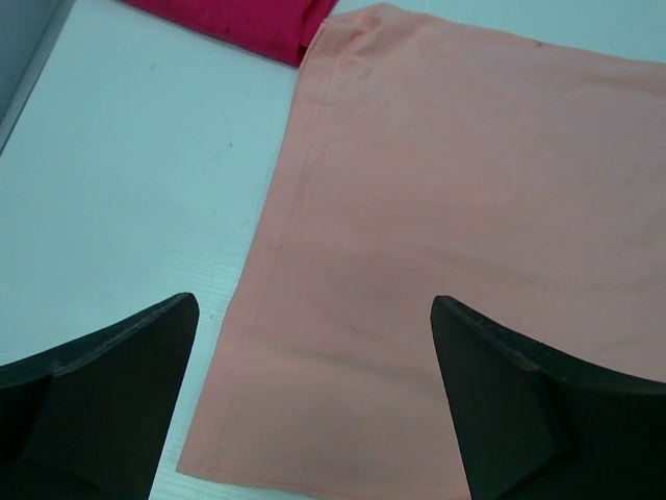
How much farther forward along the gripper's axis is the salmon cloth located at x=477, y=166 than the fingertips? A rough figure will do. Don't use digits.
eight inches

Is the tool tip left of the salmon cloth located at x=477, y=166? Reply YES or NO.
YES

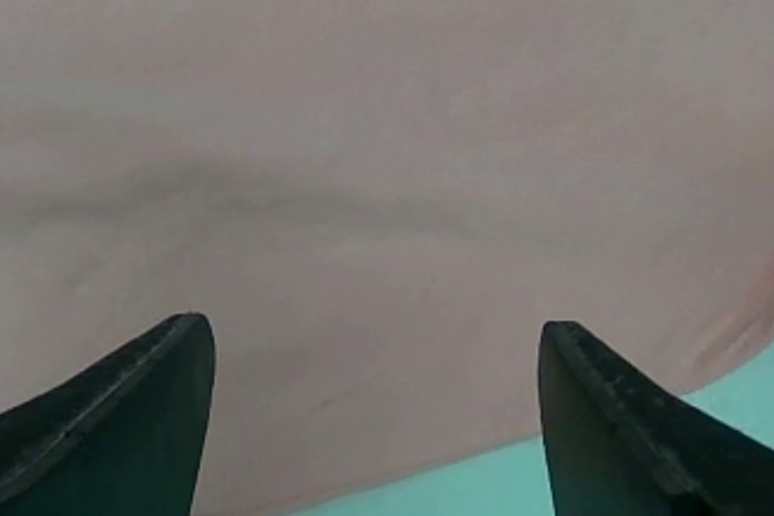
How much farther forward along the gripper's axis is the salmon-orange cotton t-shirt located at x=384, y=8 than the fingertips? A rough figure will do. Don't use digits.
seven inches

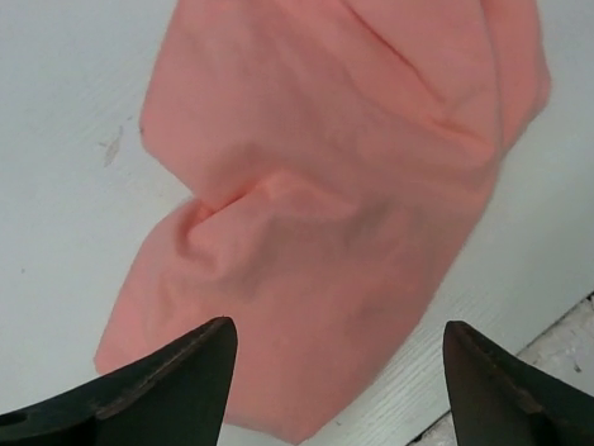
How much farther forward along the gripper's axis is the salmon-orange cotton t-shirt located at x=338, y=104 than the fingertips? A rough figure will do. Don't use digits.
eight inches

